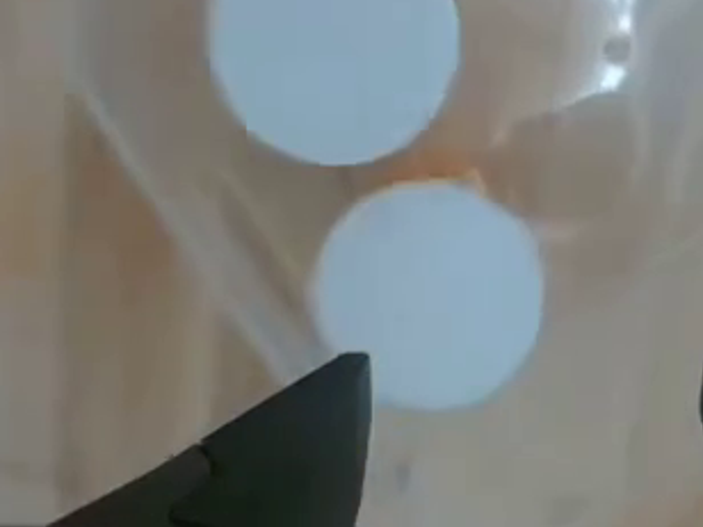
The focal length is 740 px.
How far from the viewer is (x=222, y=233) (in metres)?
0.221

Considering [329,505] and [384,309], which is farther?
[384,309]

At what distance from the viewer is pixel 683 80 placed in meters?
0.194

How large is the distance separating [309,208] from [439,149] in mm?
41

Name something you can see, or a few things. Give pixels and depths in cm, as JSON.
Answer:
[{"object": "basket", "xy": [695, 90], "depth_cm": 19.4}]

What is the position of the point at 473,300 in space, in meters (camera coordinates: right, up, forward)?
(0.024, -0.007, 0.143)

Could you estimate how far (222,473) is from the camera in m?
0.071

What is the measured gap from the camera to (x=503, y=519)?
9.25 inches

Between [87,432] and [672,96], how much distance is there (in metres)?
0.200

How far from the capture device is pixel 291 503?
0.075m

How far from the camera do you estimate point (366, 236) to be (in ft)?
0.468

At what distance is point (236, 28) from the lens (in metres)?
0.136

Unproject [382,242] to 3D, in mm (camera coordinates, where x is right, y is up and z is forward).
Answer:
(6, 4, 143)

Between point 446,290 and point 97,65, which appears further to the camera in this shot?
point 97,65

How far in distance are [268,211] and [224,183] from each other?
1.4 centimetres

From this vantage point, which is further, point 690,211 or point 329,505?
point 690,211

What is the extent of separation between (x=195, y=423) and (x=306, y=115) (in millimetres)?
131

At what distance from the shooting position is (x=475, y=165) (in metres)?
0.207
